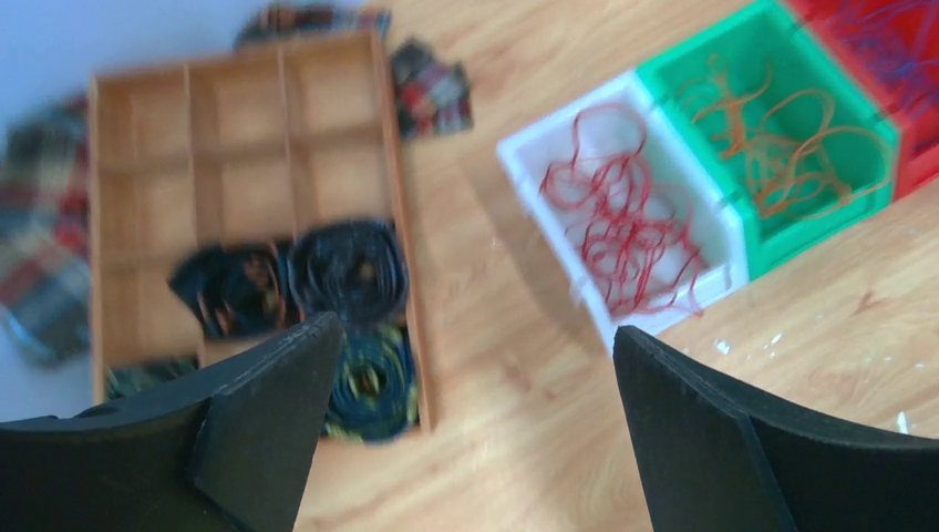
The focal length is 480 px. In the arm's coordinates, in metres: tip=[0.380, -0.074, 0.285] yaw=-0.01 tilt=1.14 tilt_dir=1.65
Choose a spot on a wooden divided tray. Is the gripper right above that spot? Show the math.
Wooden divided tray: at (246, 143)
Where the gripper would land: (533, 374)
Error right in the image: about -0.240 m
Error up in the image: about 0.188 m
Image right, in the arm's axes = (cos(yaw), sin(yaw)) = (cos(-0.01), sin(-0.01)) = (1.000, -0.010)
Image up, in the arm's axes = (-sin(yaw), cos(yaw)) = (0.010, 1.000)
Move = error right * image right + error up * image up = -0.240 * (1.000, -0.010) + 0.188 * (0.010, 1.000) = (-0.238, 0.190) m
Target = tip + move = (0.380, -0.074) + (-0.238, 0.190) = (0.142, 0.116) m
Distance to move = sqrt((-0.238)^2 + 0.190^2) = 0.305 m
Lined up (within 0.02 m)? 0.305 >= 0.02, so no
